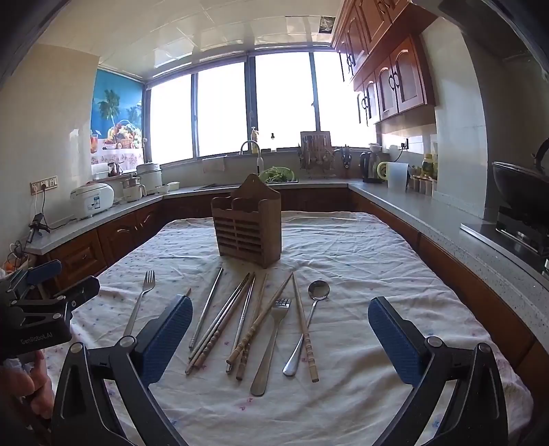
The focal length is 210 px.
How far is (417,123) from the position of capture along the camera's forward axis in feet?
3.524

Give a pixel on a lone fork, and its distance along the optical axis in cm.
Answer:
[135, 307], 29.2 cm

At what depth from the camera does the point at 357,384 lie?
16.6 cm

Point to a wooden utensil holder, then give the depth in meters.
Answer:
(249,235), 0.427 meters

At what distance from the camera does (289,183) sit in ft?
4.663

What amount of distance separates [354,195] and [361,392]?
1211 millimetres

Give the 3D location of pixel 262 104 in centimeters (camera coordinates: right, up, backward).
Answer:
(-16.8, 135.2, -188.4)

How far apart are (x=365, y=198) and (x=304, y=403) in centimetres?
101.2

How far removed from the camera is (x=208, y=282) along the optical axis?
1.255 ft

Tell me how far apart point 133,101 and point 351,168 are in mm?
2510

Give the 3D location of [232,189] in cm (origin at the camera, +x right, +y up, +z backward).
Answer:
(-32.6, 32.3, -144.9)

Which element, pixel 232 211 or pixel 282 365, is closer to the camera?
pixel 282 365

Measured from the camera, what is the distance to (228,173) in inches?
76.53

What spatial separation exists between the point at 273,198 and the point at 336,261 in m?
0.189

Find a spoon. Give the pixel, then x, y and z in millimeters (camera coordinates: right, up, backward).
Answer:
(309, 323), at (42, -120, -271)

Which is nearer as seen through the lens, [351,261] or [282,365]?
[282,365]

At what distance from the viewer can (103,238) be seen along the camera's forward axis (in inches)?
35.45

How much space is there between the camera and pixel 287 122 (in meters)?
1.921

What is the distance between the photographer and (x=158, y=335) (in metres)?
0.069

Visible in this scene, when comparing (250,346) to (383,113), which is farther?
(383,113)
